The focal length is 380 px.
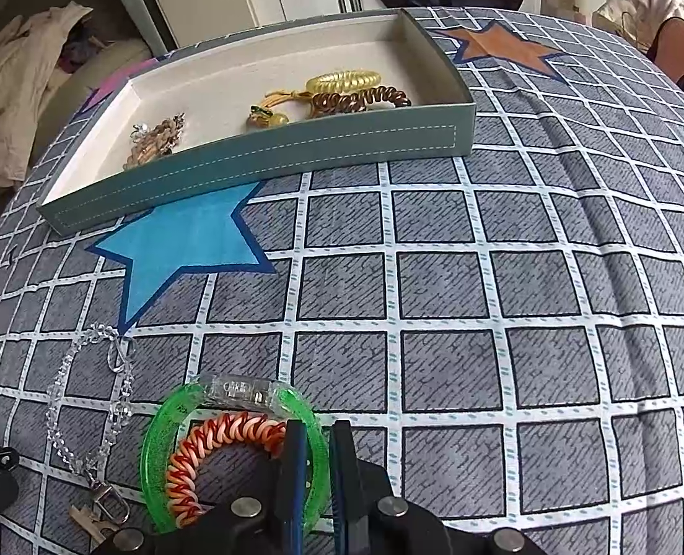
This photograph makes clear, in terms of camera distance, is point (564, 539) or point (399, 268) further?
point (399, 268)

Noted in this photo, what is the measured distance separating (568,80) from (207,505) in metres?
0.39

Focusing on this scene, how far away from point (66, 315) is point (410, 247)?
0.20 m

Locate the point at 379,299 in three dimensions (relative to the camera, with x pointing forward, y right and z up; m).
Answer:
(0.160, 0.016, -0.009)

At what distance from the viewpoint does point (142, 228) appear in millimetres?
215

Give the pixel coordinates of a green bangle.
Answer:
[157,455]

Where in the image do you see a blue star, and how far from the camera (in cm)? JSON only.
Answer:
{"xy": [182, 250], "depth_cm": 19.6}

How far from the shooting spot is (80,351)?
16.9cm

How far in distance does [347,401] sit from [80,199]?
213 mm

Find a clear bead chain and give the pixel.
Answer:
[101,399]

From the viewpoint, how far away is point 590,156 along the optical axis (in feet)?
0.64

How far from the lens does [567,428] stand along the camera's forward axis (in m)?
0.12

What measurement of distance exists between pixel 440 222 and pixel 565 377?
9.1cm

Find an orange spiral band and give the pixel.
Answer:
[201,448]

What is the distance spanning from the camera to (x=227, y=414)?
13.3 cm

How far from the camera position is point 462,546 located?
0.06 m

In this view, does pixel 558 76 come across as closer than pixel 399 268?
No

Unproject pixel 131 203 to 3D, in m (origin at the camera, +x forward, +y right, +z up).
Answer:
(0.217, -0.134, 0.053)

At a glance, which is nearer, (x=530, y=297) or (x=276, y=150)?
(x=530, y=297)

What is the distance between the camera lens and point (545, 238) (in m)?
0.17

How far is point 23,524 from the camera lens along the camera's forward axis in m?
0.11

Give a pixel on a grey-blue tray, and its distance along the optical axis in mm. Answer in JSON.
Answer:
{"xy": [263, 161], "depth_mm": 204}
